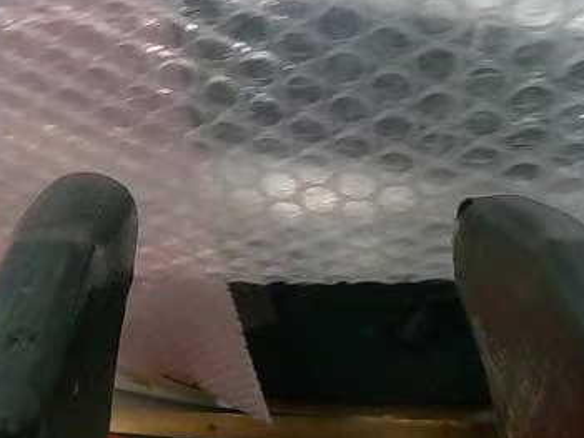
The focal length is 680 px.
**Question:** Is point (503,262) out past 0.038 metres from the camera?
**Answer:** Yes

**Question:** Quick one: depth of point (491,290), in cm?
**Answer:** Roughly 9.3 centimetres

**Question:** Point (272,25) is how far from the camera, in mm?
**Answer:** Roughly 120 millimetres

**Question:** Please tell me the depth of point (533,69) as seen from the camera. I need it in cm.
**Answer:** Roughly 12.2 centimetres

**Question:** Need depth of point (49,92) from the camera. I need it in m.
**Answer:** Roughly 0.143 metres

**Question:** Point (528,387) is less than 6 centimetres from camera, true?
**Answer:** No

